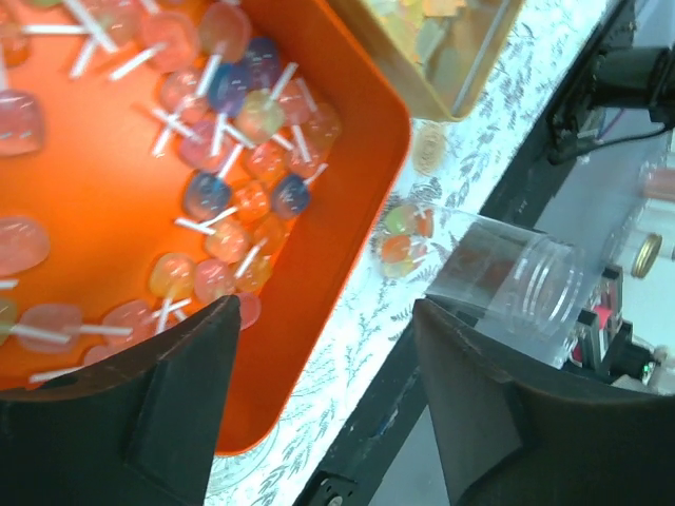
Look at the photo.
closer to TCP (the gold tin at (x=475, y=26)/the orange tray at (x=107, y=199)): The orange tray.
